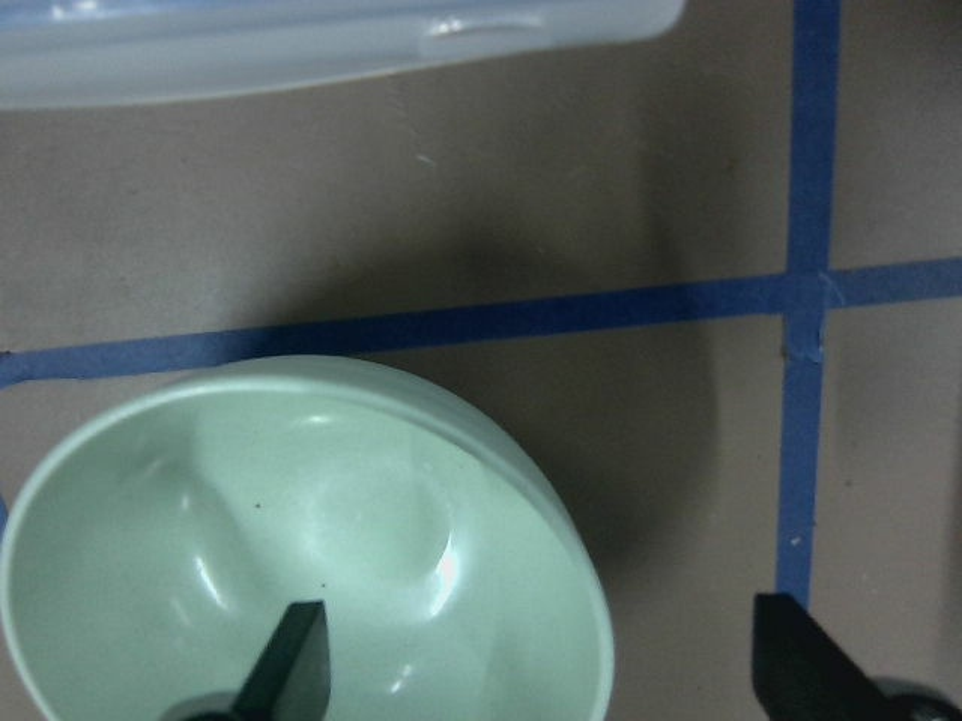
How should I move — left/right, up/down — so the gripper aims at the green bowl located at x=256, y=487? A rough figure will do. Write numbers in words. Eight centimetres to the left; two centimetres up.
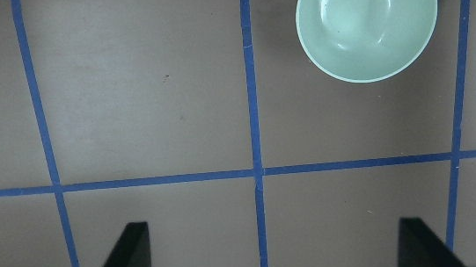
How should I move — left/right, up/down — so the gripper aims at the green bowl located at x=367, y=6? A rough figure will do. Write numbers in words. Twelve centimetres to the right; eleven centimetres up.
